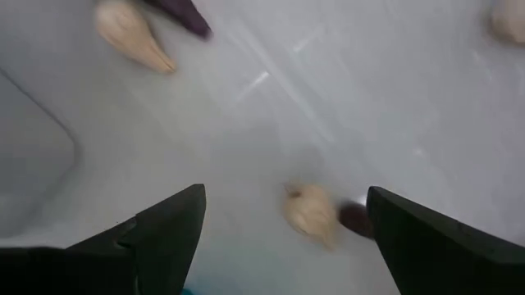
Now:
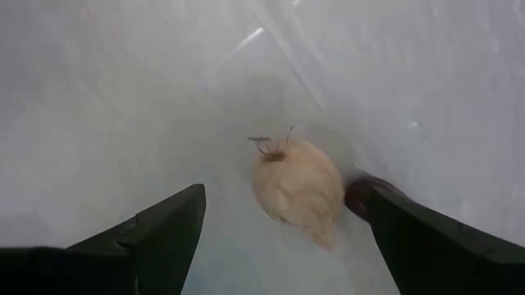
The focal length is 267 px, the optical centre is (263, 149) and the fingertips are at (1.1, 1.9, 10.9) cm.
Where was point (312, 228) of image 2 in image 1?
[320, 235]
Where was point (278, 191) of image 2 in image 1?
[299, 214]
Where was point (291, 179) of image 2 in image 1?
[306, 207]
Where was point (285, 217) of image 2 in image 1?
[304, 230]
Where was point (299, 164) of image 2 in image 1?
[310, 198]
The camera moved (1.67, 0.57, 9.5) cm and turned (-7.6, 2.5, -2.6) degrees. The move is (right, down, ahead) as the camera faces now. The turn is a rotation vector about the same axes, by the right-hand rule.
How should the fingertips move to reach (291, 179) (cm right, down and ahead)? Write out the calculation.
Same point in image 1: (306, 207)
Lens distortion: small
Without the rotation = (306, 207) rotated by (7.6, -2.5, 2.6) degrees = (292, 172)
Disparity in y = 172 − 179 = -7 px, too small to triangulate
Depth ≈ 11.3 cm
Right of the camera = (x − centre x) × depth / focal length = (291 − 263) × 11.3 / 267 = 1.2 cm
Down from the camera = (y − centre y) × depth / focal length = (179 − 149) × 11.3 / 267 = 1.3 cm
From the fingertips = (right, down, depth) − fingertips = (1.2, 1.3, 11.3) − (1.1, 1.9, 10.9) = (0.1, -0.6, 0.4) cm
Between the fingers? maybe
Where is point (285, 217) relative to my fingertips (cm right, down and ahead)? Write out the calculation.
Same point in image 1: (304, 230)
Lens distortion: small
Without the rotation = (304, 230) rotated by (7.6, -2.5, 2.6) degrees = (288, 194)
Disparity in y = 194 − 217 = -23 px
Pixels from centre = 194 − 149 = 45 px
Depth = (focal length × move down − pixels from centre × move ahead) / disparity = (267 × 0.57 − 45 × 9.5) / (-23) = (152.19 − 427.5) / (-23) = -275.31 / (-23) = 12.0 cm
Right of the camera = (x − centre x) × depth / focal length = (285 − 263) × 12.0 / 267 = 1.0 cm
Down from the camera = (y − centre y) × depth / focal length = (217 − 149) × 12.0 / 267 = 3.1 cm
From the fingertips = (right, down, depth) − fingertips = (1.0, 3.1, 12.0) − (1.1, 1.9, 10.9) = (-0.1, 1.2, 1.1) cm
Between the fingers? maybe
